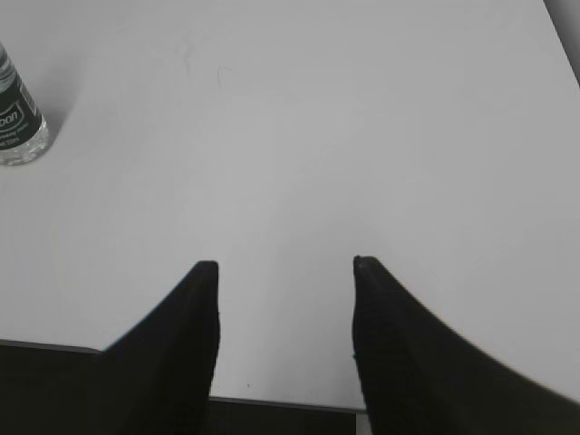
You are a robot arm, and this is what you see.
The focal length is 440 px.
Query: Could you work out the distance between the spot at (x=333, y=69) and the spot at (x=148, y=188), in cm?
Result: 23.4 centimeters or so.
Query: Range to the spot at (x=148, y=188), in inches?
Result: Close to 15.1 inches.
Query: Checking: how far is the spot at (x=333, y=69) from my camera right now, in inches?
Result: It's 18.9 inches away.
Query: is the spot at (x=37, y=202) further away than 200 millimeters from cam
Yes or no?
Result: yes
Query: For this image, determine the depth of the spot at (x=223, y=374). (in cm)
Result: Somewhere near 30.4 centimeters.
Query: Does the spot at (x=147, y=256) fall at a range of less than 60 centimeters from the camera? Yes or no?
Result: yes
